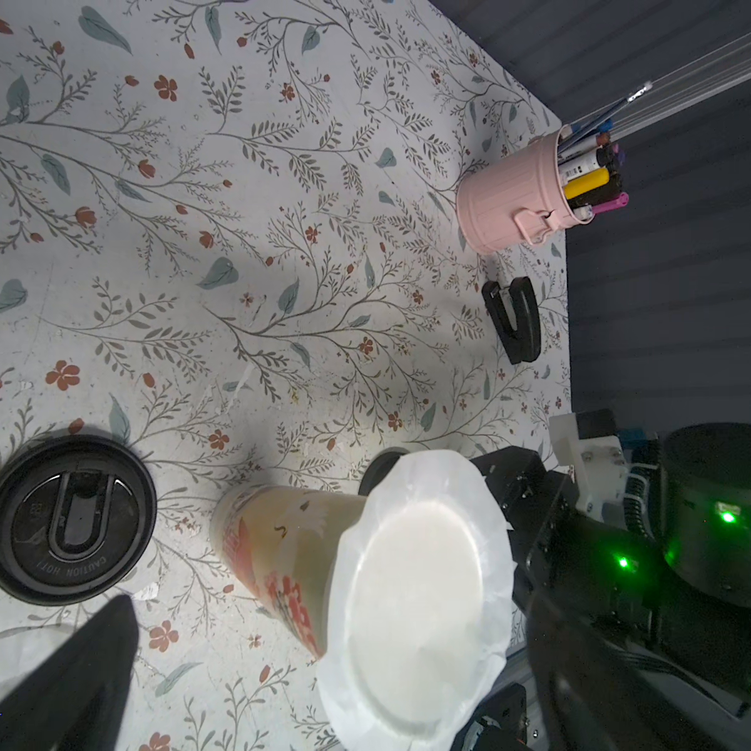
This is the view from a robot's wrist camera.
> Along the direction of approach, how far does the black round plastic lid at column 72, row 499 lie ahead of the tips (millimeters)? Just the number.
118
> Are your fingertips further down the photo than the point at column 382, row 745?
no
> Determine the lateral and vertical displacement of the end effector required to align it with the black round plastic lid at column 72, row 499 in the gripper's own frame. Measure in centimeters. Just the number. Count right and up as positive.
(-14.2, -7.5)
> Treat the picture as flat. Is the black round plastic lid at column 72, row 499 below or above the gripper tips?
above
